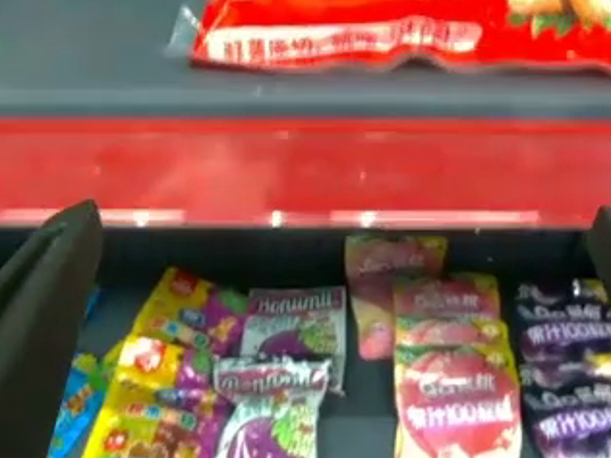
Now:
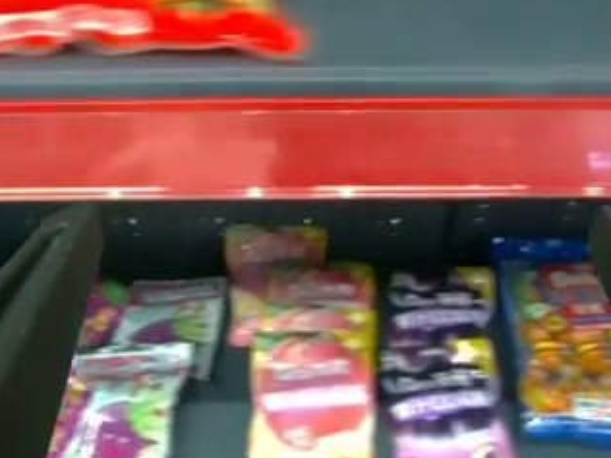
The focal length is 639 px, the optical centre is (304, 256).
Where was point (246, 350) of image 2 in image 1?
[386, 364]
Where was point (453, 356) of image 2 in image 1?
[592, 372]
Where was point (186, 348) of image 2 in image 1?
[323, 361]
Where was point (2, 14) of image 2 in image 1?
[335, 26]
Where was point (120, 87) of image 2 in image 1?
[476, 108]
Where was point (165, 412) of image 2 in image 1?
[311, 428]
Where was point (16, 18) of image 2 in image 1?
[348, 31]
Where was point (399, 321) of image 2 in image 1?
[532, 335]
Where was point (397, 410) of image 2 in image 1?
[544, 427]
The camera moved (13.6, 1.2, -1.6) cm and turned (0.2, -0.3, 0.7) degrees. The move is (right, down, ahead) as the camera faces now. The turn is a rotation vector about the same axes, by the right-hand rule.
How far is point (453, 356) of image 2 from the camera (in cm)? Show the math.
Same point in image 1: (592, 372)
Lens distortion: small
Without the rotation = (592, 372) rotated by (-0.2, 0.3, -0.7) degrees = (598, 371)
Parallax in x = 598 - 453 = 145 px
Pixels from centre = 598 - 304 = 294 px
Depth = (focal length · move right - pixels from centre · move ahead) / parallax = (639 · 13.6 - 294 · (-1.6)) / 145 = (8690.4 - (-470.4)) / 145 = 9160.8 / 145 = 63.2 cm
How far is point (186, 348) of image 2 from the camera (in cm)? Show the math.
Same point in image 1: (323, 361)
Lens distortion: small
Without the rotation = (323, 361) rotated by (-0.2, 0.3, -0.7) degrees = (328, 363)
Parallax in x = 328 - 186 = 142 px
Pixels from centre = 328 - 304 = 24 px
Depth = (focal length · move right - pixels from centre · move ahead) / parallax = (639 · 13.6 - 24 · (-1.6)) / 142 = (8690.4 - (-38.4)) / 142 = 8728.8 / 142 = 61.5 cm
